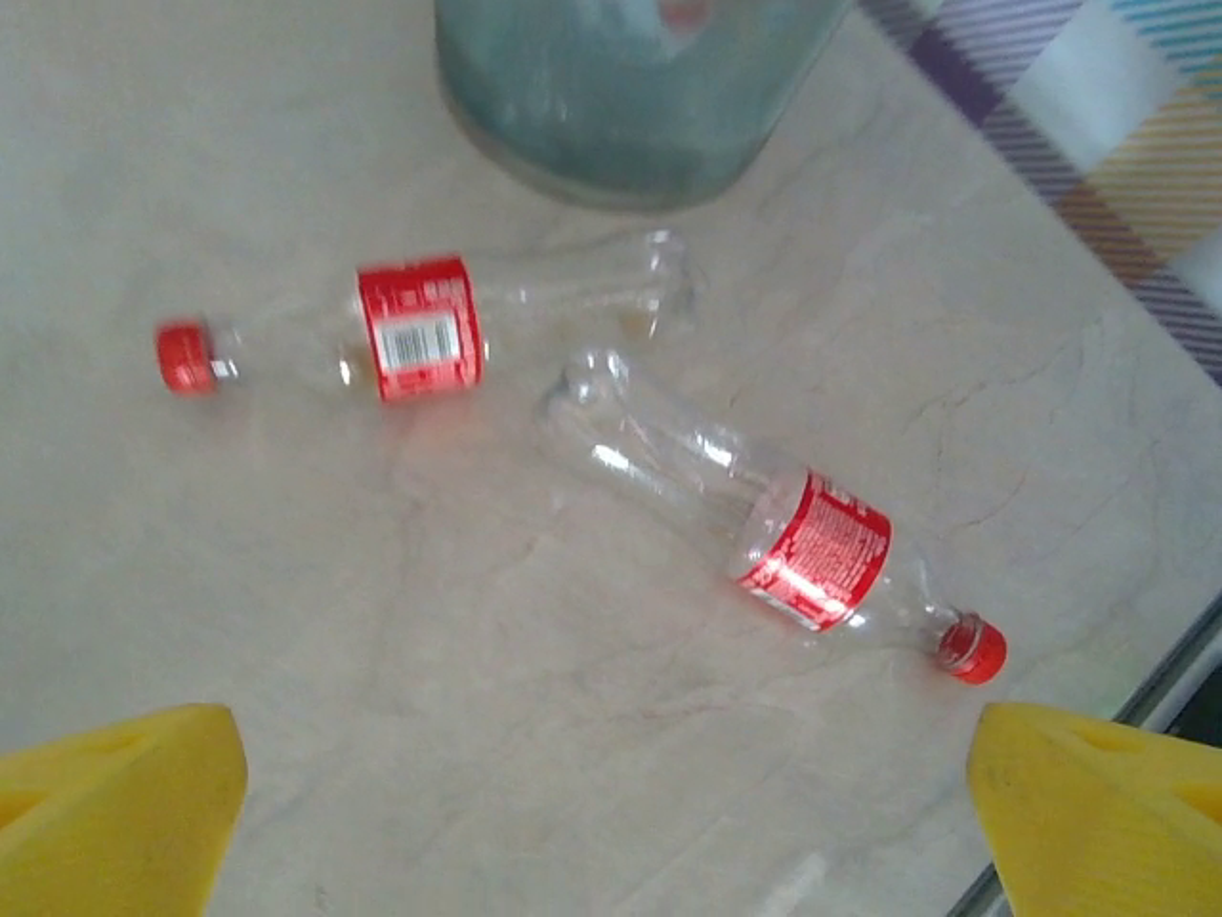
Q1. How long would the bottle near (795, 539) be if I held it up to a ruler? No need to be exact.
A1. Roughly 25 centimetres at its longest.

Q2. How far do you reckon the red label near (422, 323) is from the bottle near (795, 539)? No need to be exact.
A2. ~18 centimetres

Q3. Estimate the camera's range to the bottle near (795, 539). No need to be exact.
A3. It's roughly 31 centimetres from the lens.

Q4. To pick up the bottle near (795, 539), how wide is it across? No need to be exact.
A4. Just about 6 centimetres.

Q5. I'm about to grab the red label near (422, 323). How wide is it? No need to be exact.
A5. Around 4 centimetres across.

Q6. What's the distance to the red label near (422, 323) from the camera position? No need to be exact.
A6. Somewhere near 31 centimetres.

